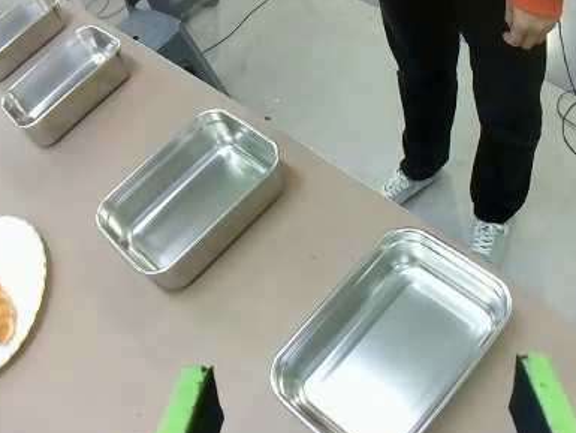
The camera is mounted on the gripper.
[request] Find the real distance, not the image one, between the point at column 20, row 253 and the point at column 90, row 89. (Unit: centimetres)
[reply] Approximately 24.4 cm
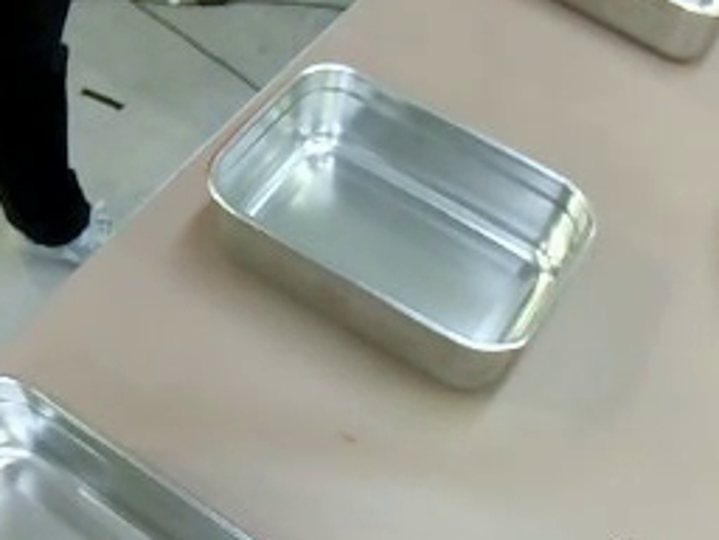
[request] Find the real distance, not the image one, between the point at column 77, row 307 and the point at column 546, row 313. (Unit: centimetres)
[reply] Approximately 24.0 cm
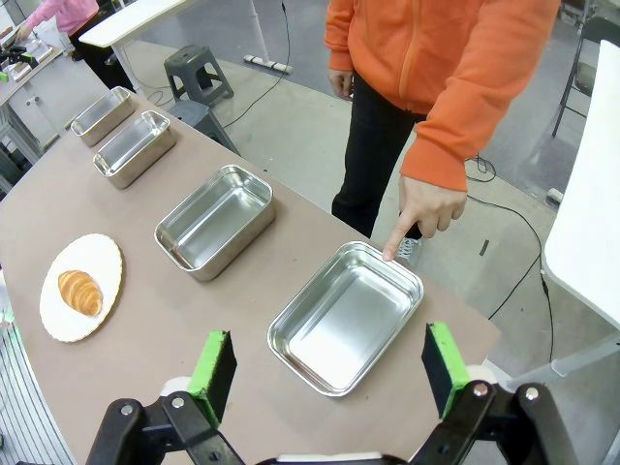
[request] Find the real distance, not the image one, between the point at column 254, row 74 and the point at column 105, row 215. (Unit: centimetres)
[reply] Approximately 217.4 cm
